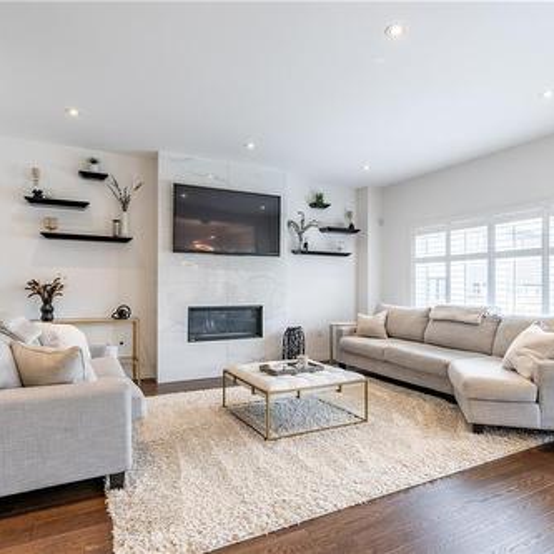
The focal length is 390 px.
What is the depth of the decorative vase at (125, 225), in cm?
463.3
